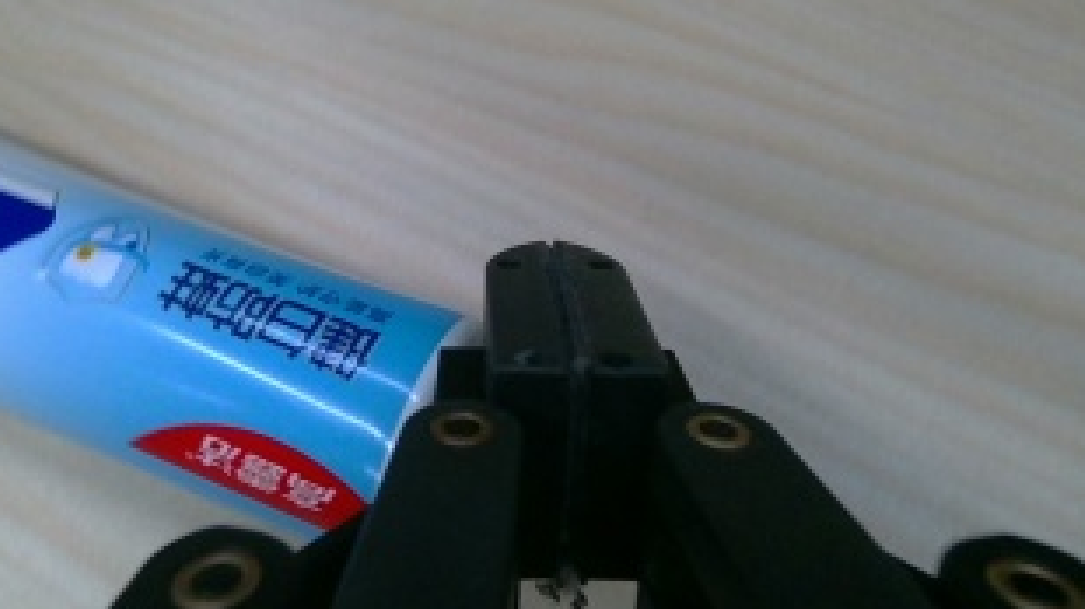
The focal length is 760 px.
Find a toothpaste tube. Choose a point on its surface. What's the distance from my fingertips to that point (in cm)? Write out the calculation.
Where the fingertips would meet: pixel (530, 306), depth ≈ 11.2 cm
Toothpaste tube: pixel (222, 362), depth ≈ 11.4 cm
Ahead = object depth − fingertip depth = 11.4 − 11.2 = 0.2 cm
Right of the fingertips ≈ -4.6 cm
Down from the fingertips ≈ 0.9 cm
Straight-line distance = √(ahead² + right² + down²) = √(0.2² + (-4.6)² + 0.9²) = 4.7 cm
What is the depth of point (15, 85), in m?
0.164
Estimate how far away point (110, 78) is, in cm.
16.3
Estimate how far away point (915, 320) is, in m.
0.133
